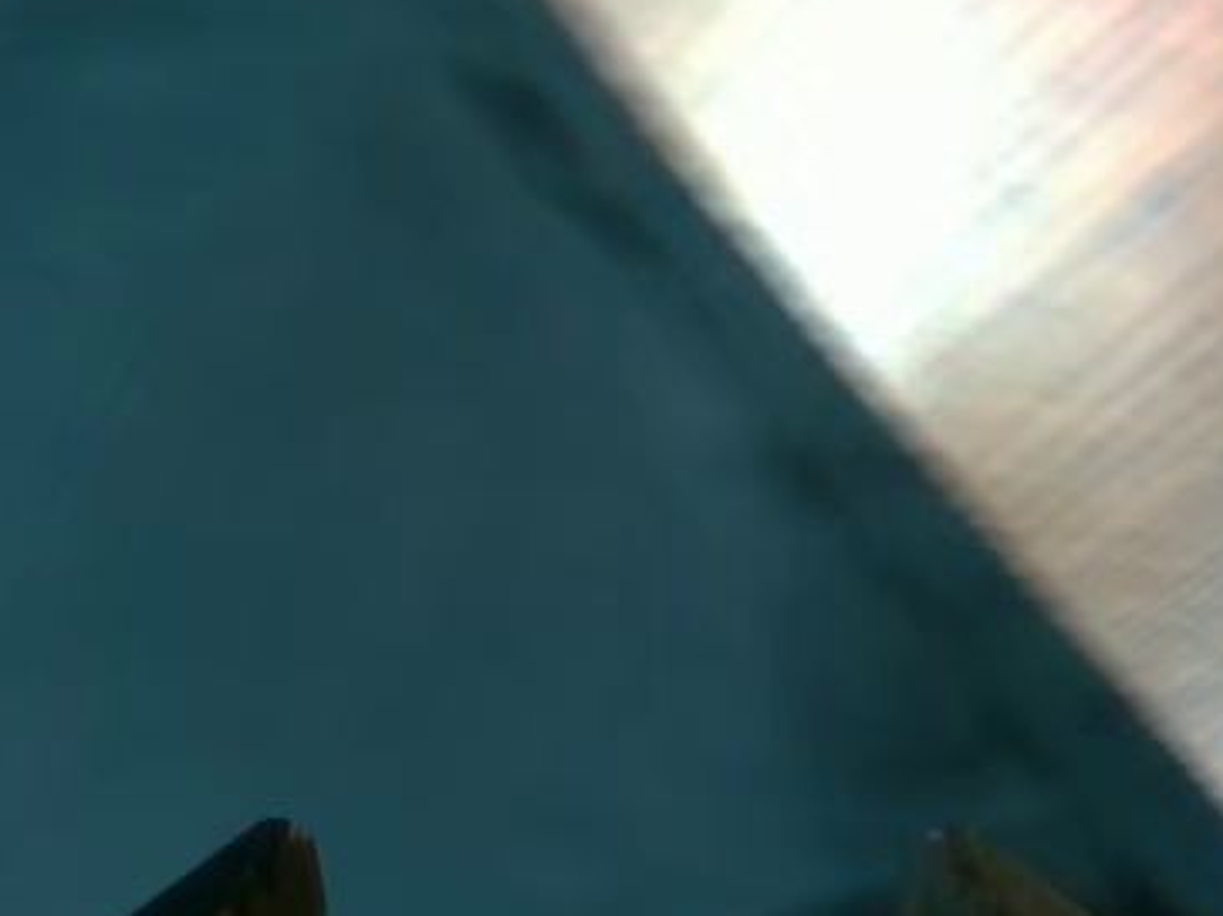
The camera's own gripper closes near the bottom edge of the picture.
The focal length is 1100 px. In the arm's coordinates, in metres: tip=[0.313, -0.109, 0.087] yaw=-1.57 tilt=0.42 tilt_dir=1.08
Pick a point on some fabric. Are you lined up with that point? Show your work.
Fabric: at (255, 461)
Going straight down, the gripper lands at: (826, 564)
Error right in the picture ≈ -0.117 m
Error up in the picture ≈ 0.007 m
Picture right, in the arm's axes = (cos(yaw), sin(yaw)) = (cos(-1.57), sin(-1.57)) = (0.001, -1.000)
Picture up, in the arm's axes = (-sin(yaw), cos(yaw)) = (1.000, 0.001)
Move = error right × picture right + error up × picture up = -0.117 × (0.001, -1.000) + 0.007 × (1.000, 0.001) = (0.007, 0.117) m
Target = tip + move = (0.313, -0.109) + (0.007, 0.117) = (0.320, 0.008) m
Distance to move = √(0.007² + 0.117²) = 0.117 m
Lined up (within 0.02 m)? 0.117 ≥ 0.02, so no
